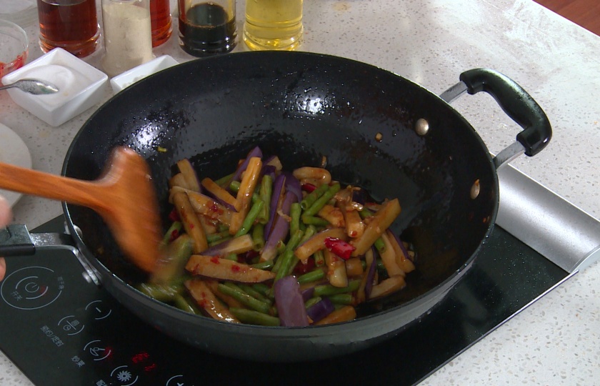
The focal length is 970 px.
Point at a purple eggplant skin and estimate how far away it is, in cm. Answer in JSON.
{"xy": [278, 229], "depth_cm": 76.5}
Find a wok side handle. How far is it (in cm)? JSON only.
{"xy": [513, 106], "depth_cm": 73.0}
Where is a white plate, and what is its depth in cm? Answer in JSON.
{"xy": [141, 72], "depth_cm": 85.4}
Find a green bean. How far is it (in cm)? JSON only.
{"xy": [243, 297], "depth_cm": 70.4}
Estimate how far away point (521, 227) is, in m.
0.77
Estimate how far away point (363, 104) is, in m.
0.81
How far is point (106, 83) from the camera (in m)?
0.87
